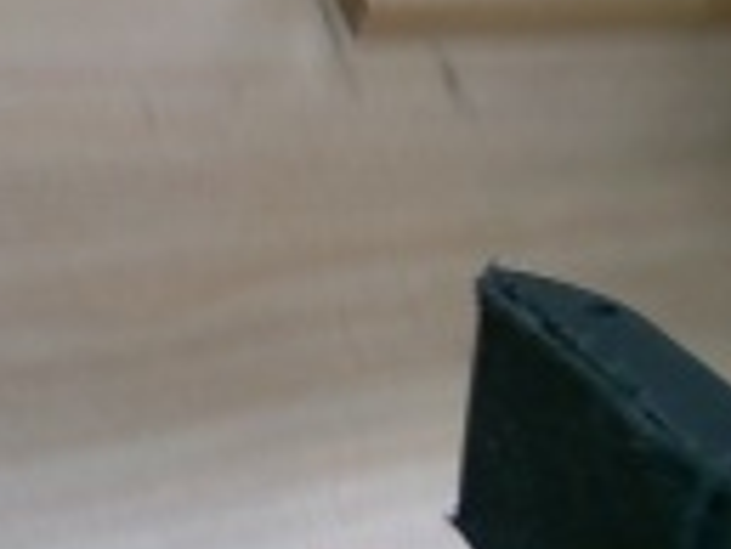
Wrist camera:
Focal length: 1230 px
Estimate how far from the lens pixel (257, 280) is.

about 21.1 centimeters

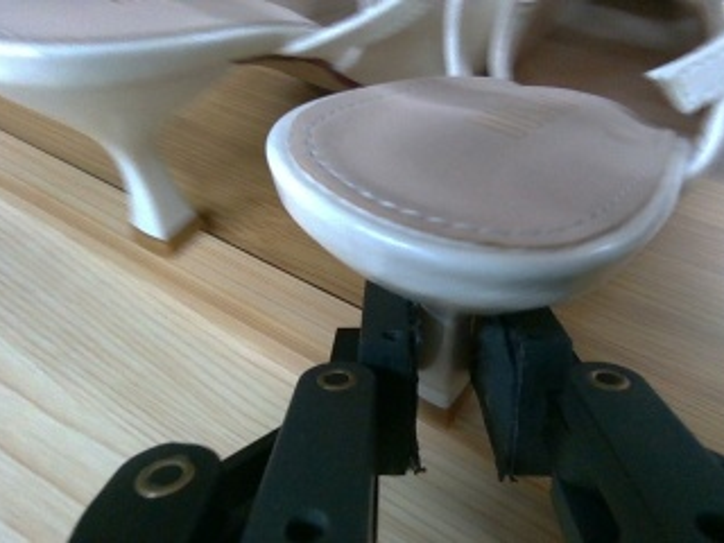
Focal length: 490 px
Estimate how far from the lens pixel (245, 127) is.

about 19.1 centimeters

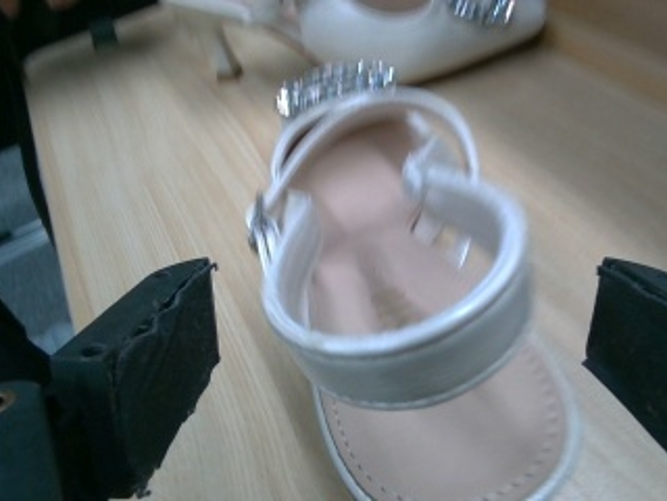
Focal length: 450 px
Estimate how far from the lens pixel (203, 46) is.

about 35.7 centimeters

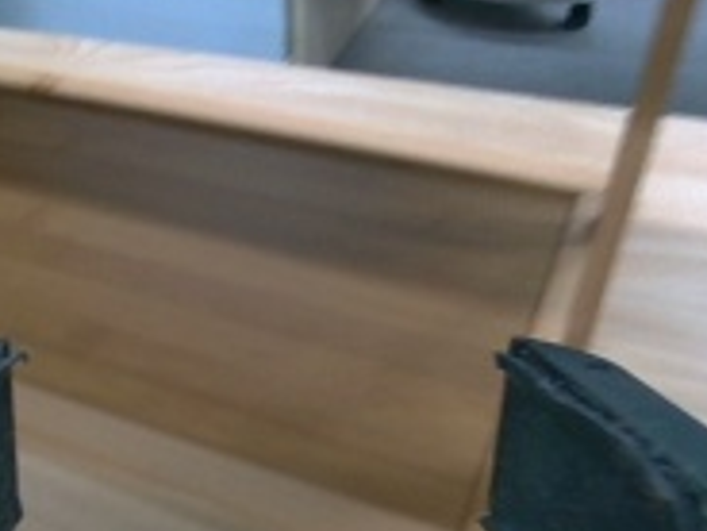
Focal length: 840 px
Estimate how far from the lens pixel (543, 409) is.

about 9.5 centimeters

